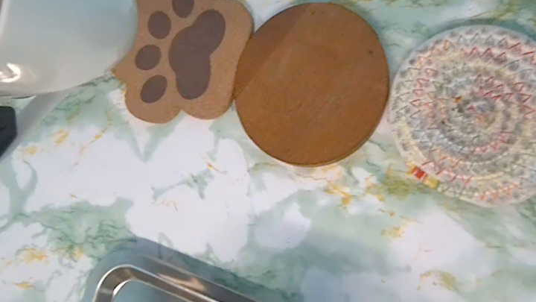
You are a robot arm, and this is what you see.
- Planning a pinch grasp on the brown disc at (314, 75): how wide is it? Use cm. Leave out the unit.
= 10.6
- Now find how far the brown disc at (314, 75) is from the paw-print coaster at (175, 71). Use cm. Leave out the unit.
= 11.1
